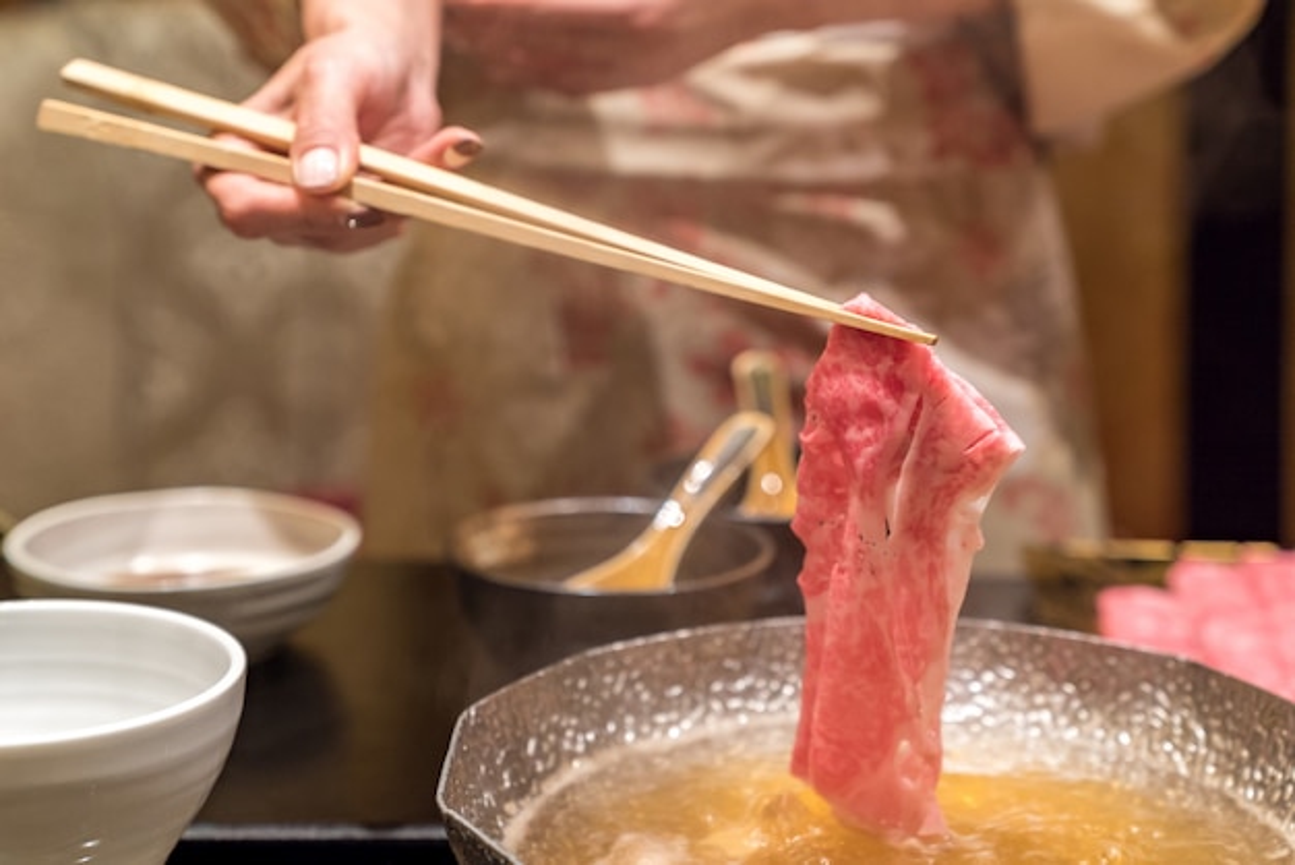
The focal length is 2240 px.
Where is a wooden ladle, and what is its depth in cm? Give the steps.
Position in the image: (681, 510)
Endpoints: (611, 590), (766, 414)
Apparent size = √((766 - 611)² + (590 - 414)²) = 235 px
Physical size ≈ 8.9 cm
Depth = focal length · physical size / apparent size = 2240 · 8.9 / 235 = 84.8 cm
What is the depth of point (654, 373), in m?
1.053
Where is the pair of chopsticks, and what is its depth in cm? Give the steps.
Position in the image: (410, 191)
Endpoints: (44, 104), (931, 340)
Apparent size = √((931 - 44)² + (340 - 104)²) = 918 px
Physical size ≈ 24.9 cm
Depth = focal length · physical size / apparent size = 2240 · 24.9 / 918 = 60.8 cm
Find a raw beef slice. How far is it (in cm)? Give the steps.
Position in the image: (884, 565)
Endpoints: (867, 826), (896, 317)
Apparent size = √((896 - 867)² + (826 - 317)²) = 510 px
Physical size ≈ 13.5 cm
Depth = focal length · physical size / apparent size = 2240 · 13.5 / 510 = 59.3 cm
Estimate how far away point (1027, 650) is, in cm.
66.5
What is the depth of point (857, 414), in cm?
58.5
